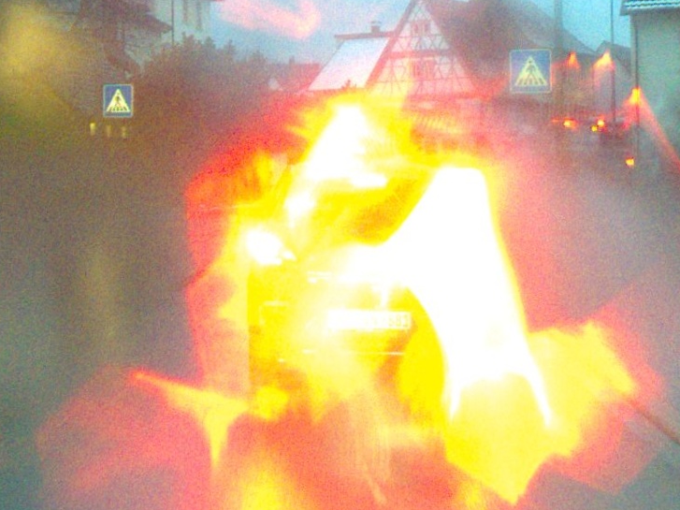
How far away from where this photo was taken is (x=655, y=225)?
27.3 meters

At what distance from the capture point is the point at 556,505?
22.5 feet

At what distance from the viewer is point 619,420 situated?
902 cm

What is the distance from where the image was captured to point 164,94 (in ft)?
144

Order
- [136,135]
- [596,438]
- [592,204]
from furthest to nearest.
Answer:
[136,135] → [592,204] → [596,438]

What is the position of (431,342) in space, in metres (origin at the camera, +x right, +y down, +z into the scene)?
(0.56, 0.51, 9.38)

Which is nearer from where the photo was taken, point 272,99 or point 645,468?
point 645,468

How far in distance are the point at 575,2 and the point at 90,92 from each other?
1368cm

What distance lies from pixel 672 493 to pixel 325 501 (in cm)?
287

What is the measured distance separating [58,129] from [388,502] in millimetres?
32170

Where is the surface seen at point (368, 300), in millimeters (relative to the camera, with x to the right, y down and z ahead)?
(179, 271, 9394)

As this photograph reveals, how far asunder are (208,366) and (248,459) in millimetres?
1785

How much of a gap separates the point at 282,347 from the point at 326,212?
85cm

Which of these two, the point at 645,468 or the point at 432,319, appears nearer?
the point at 645,468

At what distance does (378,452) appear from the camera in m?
9.38

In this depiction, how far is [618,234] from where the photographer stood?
26635 mm

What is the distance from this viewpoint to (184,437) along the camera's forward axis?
8.36 metres

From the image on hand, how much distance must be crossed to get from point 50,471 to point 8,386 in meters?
2.65

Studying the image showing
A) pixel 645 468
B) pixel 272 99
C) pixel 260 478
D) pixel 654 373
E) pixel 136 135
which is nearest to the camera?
pixel 645 468

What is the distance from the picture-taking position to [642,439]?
8475mm

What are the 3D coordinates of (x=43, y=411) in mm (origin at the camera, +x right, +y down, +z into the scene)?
(-1728, 864, 8793)

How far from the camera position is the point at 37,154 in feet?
143

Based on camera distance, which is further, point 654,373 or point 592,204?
point 592,204
